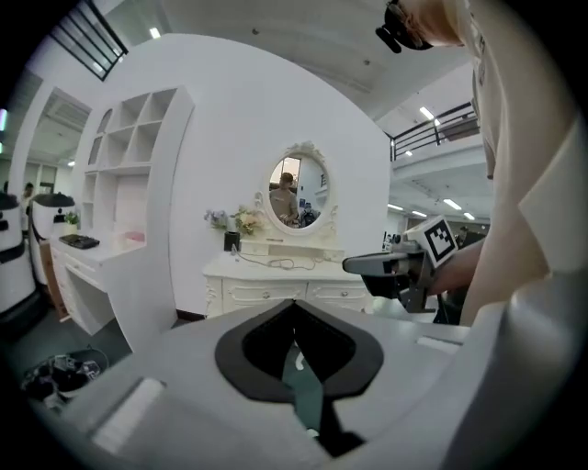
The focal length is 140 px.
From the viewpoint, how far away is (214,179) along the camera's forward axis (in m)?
0.998

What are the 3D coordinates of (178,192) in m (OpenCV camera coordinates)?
(-0.990, -0.355, 0.950)

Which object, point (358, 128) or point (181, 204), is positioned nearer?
point (181, 204)

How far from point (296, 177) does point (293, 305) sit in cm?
119.9

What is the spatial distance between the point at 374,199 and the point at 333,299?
44.29 inches

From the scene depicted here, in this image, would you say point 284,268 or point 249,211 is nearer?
point 284,268

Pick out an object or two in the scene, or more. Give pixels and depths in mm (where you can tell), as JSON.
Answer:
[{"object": "cable", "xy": [281, 263]}, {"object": "table", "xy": [276, 289], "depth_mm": 671}]

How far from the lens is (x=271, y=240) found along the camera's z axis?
106.9 cm

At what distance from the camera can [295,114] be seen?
1055 mm

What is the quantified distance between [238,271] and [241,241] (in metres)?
0.303

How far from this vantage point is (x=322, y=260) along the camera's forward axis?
3.568ft

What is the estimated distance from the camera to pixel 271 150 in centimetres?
105.8

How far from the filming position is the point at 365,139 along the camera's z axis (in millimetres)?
1246

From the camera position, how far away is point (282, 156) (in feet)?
3.403

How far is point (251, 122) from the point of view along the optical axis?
3.249 ft

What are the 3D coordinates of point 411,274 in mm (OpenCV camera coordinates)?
(184, 64, 178)

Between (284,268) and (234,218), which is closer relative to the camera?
(284,268)

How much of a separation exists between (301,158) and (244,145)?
504 mm
